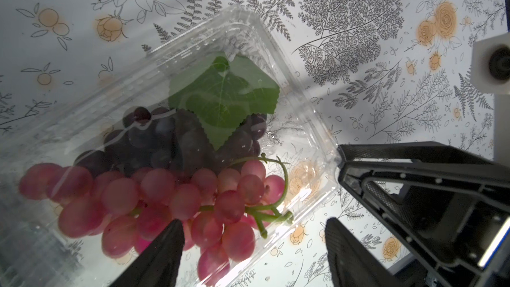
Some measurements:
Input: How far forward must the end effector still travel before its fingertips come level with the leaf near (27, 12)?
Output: 9.4cm
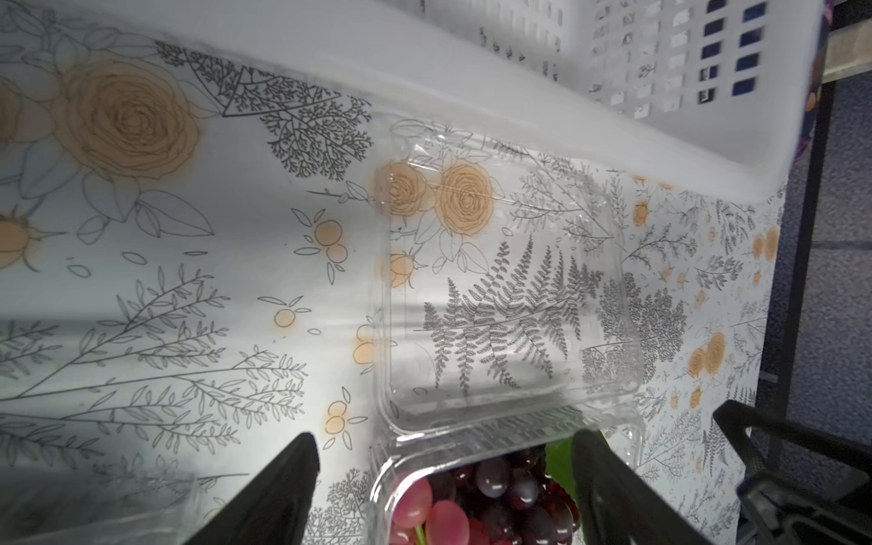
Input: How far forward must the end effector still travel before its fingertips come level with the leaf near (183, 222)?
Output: 5.6cm
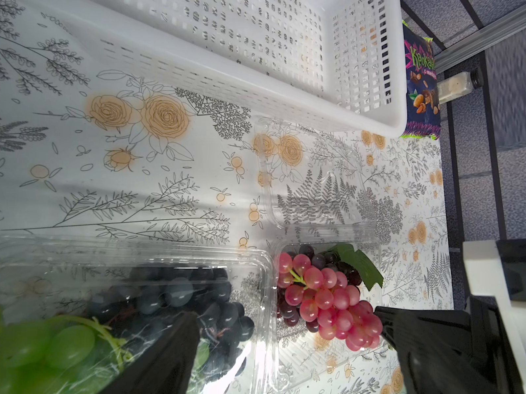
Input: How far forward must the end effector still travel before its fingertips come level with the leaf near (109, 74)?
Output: 15.3cm
